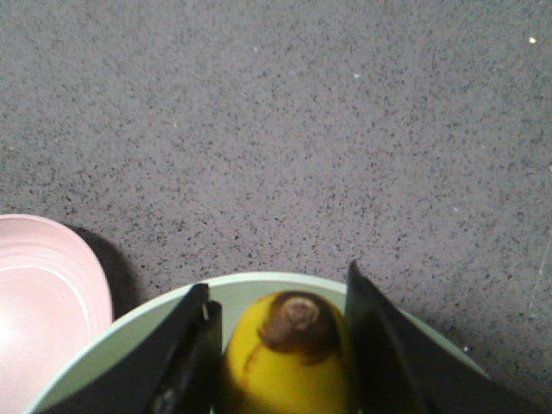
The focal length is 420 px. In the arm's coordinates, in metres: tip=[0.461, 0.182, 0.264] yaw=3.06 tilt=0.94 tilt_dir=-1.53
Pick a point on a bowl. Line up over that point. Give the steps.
Bowl: pixel (238, 289)
Where the gripper would land: (284, 313)
Error right in the image ~ -0.025 m
Error up in the image ~ 0.024 m
Image right, in the arm's axes = (cos(yaw), sin(yaw)) = (cos(3.06), sin(3.06)) = (-0.997, 0.082)
Image up, in the arm's axes = (-sin(yaw), cos(yaw)) = (-0.082, -0.997)
Move = error right * image right + error up * image up = -0.025 * (-0.997, 0.082) + 0.024 * (-0.082, -0.997) = (0.023, -0.026) m
Goal = tip + move = (0.461, 0.182) + (0.023, -0.026) = (0.484, 0.156) m
Distance to move = sqrt(0.023**2 + (-0.026)**2) = 0.035 m
Lined up already (within 0.02 m)? 0.035 >= 0.02, so no
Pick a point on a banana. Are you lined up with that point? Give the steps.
Banana: pixel (288, 358)
Where the gripper would land: (284, 313)
Error right in the image ~ 0.004 m
Error up in the image ~ -0.017 m
Image right, in the arm's axes = (cos(yaw), sin(yaw)) = (cos(3.06), sin(3.06)) = (-0.997, 0.082)
Image up, in the arm's axes = (-sin(yaw), cos(yaw)) = (-0.082, -0.997)
Move = error right * image right + error up * image up = 0.004 * (-0.997, 0.082) + (-0.017) * (-0.082, -0.997) = (-0.003, 0.017) m
Goal = tip + move = (0.461, 0.182) + (-0.003, 0.017) = (0.458, 0.199) m
Distance to move = sqrt((-0.003)**2 + 0.017**2) = 0.017 m
Lined up (within 0.02 m)? 0.017 < 0.02, so yes
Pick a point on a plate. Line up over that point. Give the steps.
Plate: pixel (54, 291)
Where the gripper would land: (284, 313)
Error right in the image ~ -0.175 m
Error up in the image ~ 0.066 m
Image right, in the arm's axes = (cos(yaw), sin(yaw)) = (cos(3.06), sin(3.06)) = (-0.997, 0.082)
Image up, in the arm's axes = (-sin(yaw), cos(yaw)) = (-0.082, -0.997)
Move = error right * image right + error up * image up = -0.175 * (-0.997, 0.082) + 0.066 * (-0.082, -0.997) = (0.169, -0.080) m
Goal = tip + move = (0.461, 0.182) + (0.169, -0.080) = (0.630, 0.102) m
Distance to move = sqrt(0.169**2 + (-0.080)**2) = 0.187 m
Lined up already (within 0.02 m)? 0.187 >= 0.02, so no
